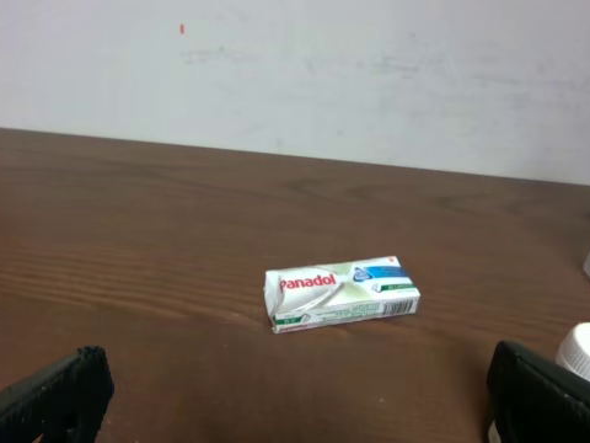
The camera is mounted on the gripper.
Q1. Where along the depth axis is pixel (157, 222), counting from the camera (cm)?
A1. 43.9 cm

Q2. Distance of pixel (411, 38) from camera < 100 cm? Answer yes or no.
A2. yes

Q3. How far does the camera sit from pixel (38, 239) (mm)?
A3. 397 mm

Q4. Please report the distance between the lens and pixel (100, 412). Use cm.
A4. 9.1 cm

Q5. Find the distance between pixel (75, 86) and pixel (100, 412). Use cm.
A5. 61.5 cm

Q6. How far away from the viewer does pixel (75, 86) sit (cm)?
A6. 58.2 cm

